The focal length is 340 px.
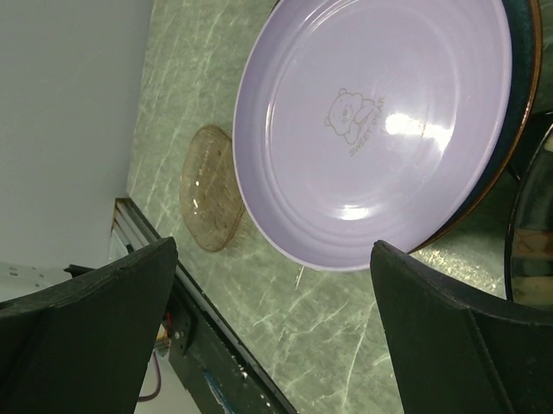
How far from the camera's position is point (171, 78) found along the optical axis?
53.3 cm

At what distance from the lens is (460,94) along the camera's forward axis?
0.171m

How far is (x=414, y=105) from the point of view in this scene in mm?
193

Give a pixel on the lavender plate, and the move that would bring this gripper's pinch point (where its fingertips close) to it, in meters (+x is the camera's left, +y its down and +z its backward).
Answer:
(380, 121), offset (-0.065, -0.071, -0.060)

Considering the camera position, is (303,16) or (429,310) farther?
(303,16)

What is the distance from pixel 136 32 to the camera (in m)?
0.615

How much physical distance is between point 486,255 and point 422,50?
127 mm

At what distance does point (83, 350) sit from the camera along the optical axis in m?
0.082

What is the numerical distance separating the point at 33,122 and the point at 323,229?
1.980 feet

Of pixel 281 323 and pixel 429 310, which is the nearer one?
pixel 429 310

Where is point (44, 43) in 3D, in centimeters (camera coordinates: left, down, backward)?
(39.1, -26.5, -55.0)

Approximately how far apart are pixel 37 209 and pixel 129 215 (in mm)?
167

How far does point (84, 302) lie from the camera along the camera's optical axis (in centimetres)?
8.3

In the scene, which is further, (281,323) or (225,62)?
(225,62)

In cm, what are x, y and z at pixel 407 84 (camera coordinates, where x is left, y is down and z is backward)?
(-7.2, -7.0, -19.6)

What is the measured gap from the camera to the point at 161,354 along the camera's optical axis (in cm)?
54.7

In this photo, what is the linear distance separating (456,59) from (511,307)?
0.139 meters

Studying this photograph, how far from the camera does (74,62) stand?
1.913ft

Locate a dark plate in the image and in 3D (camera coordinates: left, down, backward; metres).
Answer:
(520, 103), at (-0.104, -0.044, -0.147)
